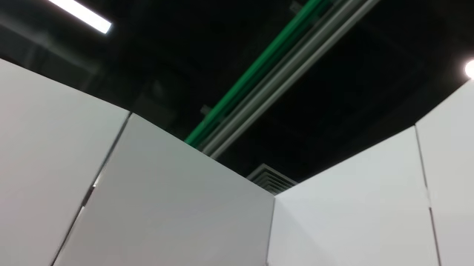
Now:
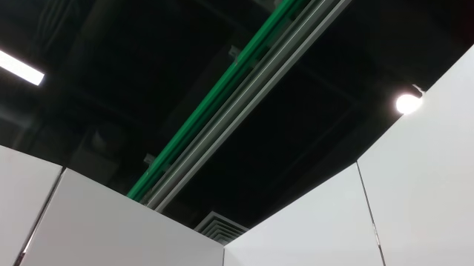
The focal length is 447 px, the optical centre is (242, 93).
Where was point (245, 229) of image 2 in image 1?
[293, 182]
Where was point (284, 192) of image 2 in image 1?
[337, 150]
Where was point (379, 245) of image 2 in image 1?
[430, 208]
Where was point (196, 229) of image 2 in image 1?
[248, 179]
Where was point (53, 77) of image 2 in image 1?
[118, 26]
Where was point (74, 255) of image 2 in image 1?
[138, 192]
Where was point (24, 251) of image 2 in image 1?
[93, 185]
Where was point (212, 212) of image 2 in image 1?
[263, 164]
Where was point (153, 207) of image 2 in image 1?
[209, 156]
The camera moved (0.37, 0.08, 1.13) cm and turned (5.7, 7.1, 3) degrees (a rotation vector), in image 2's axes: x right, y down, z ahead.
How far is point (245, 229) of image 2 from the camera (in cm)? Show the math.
In image 1: (293, 182)
Lens distortion: small
Without the rotation = (293, 182) rotated by (-5.7, -7.1, -3) degrees = (244, 227)
Disparity in y = 227 - 229 = -2 px, too small to triangulate
Estimated depth ≈ 309.2 cm
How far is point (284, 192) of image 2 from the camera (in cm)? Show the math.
In image 1: (337, 150)
Lens distortion: small
Without the rotation = (337, 150) rotated by (-5.7, -7.1, -3) degrees = (285, 191)
Disparity in x = 285 - 284 = 1 px, too small to triangulate
Estimated depth ≈ 297.9 cm
